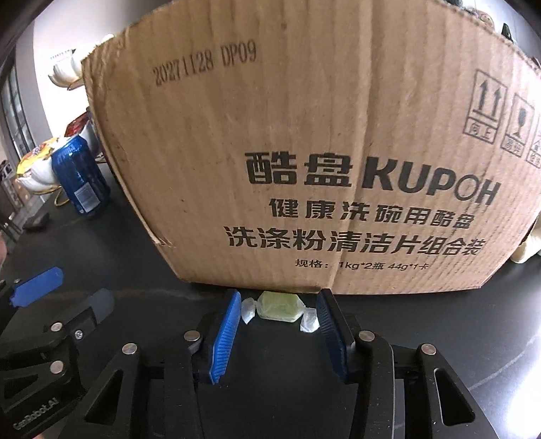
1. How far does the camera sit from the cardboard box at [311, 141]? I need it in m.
0.061 metres
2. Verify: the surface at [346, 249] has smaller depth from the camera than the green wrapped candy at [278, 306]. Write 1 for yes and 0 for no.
1
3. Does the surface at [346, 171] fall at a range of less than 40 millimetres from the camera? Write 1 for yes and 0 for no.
0
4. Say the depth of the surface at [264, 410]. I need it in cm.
8.4 centimetres
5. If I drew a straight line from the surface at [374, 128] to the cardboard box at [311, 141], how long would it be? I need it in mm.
19 millimetres
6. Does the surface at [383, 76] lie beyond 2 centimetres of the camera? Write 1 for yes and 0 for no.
1
